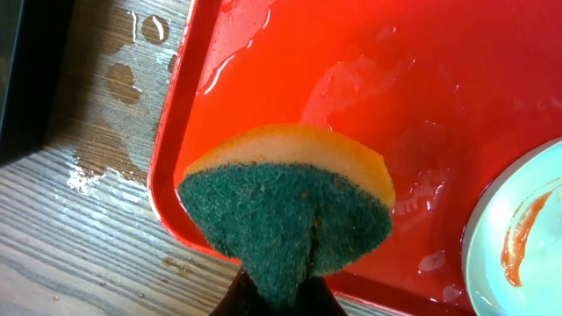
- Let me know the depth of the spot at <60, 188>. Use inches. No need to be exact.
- About 9 inches.
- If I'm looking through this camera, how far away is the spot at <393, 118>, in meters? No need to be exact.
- About 0.20 meters.
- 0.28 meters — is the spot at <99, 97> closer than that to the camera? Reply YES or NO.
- YES.
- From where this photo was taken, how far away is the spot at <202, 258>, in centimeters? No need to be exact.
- About 23 centimeters.
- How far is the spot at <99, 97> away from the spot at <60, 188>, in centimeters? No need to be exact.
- About 8 centimeters.
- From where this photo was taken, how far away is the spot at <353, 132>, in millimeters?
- About 202 millimeters.
